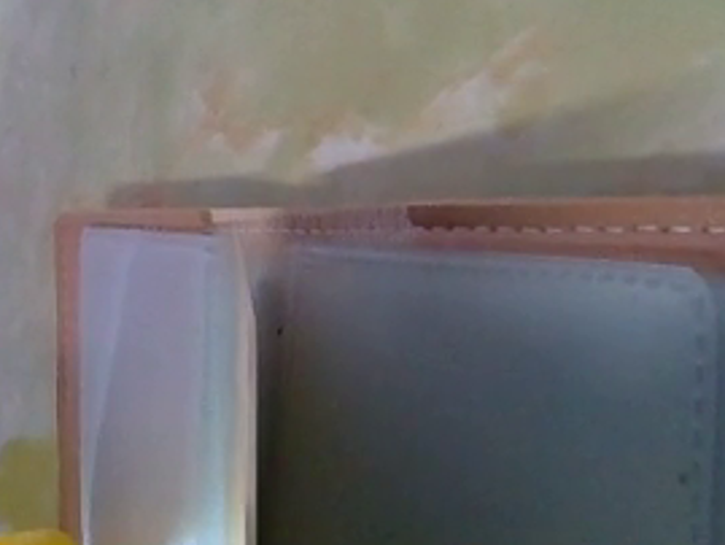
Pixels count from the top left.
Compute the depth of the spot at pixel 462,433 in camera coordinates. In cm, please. Approximately 10.2 cm
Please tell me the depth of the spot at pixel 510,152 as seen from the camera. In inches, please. Approximately 4.1 in
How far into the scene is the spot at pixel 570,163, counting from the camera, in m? Approximately 0.096 m
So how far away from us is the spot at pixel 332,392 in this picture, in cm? Approximately 12.1 cm
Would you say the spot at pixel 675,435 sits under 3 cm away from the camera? No
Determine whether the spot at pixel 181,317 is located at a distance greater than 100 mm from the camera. Yes
